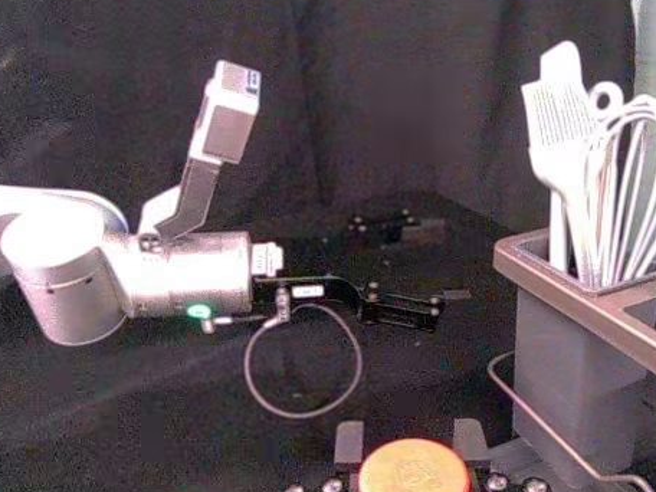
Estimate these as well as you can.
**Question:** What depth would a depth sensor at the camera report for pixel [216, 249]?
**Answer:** 0.384m

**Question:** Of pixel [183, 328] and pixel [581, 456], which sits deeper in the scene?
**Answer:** pixel [183, 328]

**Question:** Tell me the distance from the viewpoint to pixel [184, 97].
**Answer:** 0.774m

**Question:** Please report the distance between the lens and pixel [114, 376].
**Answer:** 0.500m

